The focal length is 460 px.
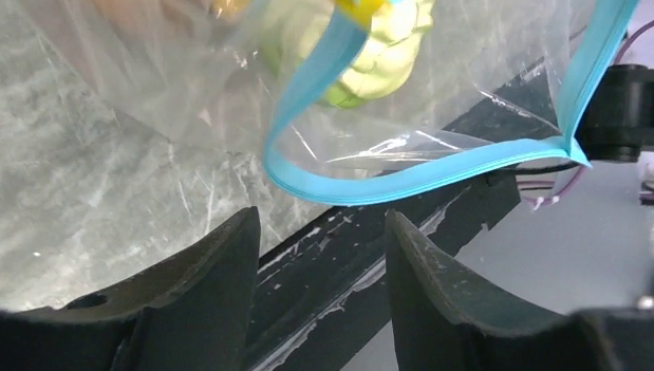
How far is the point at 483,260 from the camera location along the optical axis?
481mm

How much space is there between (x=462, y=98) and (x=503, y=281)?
0.693 ft

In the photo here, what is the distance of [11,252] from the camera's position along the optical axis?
10.01 inches

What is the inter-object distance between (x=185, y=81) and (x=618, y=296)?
69.8 centimetres

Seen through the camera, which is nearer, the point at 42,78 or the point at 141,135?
the point at 42,78

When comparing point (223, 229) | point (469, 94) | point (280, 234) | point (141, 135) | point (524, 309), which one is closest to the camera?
point (524, 309)

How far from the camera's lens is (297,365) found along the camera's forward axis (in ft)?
1.173

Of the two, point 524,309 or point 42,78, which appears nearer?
point 524,309

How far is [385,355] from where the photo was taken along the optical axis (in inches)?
16.20

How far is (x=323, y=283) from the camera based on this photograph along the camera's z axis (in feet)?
1.214

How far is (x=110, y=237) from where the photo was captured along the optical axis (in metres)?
0.281

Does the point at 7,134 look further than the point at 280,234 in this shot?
No

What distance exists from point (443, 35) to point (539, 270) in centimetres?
30.9

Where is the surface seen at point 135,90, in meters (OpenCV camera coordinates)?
(-0.118, -0.059, 0.282)

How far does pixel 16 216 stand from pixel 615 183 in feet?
2.340

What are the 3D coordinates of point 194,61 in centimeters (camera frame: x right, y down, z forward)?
(-8.7, -8.2, 30.1)

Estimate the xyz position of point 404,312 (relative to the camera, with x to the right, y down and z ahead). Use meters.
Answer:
(0.018, 0.029, 0.105)

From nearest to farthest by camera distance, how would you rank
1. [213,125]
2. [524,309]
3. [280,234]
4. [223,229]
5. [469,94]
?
1. [524,309]
2. [223,229]
3. [213,125]
4. [280,234]
5. [469,94]

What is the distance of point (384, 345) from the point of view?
40.9cm

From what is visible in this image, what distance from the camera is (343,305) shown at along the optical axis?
1.244 feet

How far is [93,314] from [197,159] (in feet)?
0.819

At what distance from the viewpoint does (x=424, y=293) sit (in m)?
0.083

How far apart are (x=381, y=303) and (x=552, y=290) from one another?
287 mm
